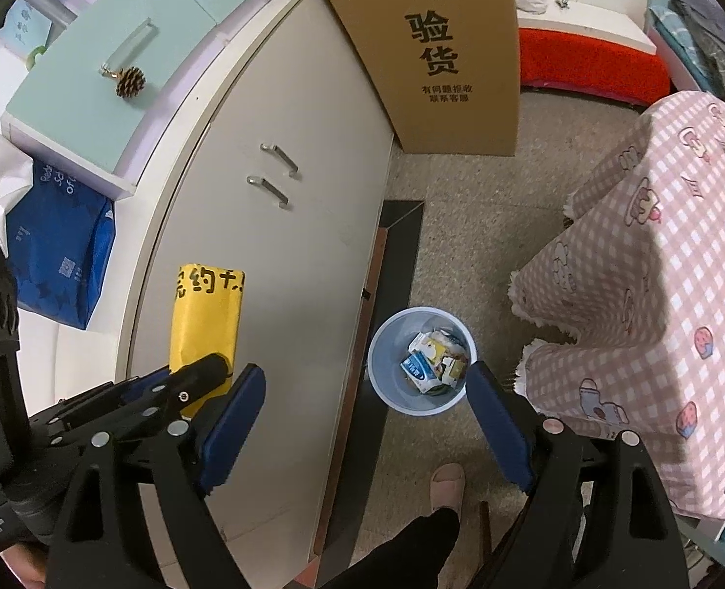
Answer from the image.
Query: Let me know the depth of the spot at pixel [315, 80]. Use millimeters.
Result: That's 547 mm.
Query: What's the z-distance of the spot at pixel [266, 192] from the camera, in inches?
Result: The camera is 19.5 in from the spot at pixel [266, 192].
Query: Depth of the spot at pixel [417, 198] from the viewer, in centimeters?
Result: I'd estimate 103.2 cm.
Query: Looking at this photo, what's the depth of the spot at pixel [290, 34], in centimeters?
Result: Roughly 43.5 cm from the viewpoint.
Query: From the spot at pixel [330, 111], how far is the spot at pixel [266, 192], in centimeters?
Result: My estimate is 30.7 cm.
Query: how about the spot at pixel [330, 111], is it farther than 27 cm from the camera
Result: Yep
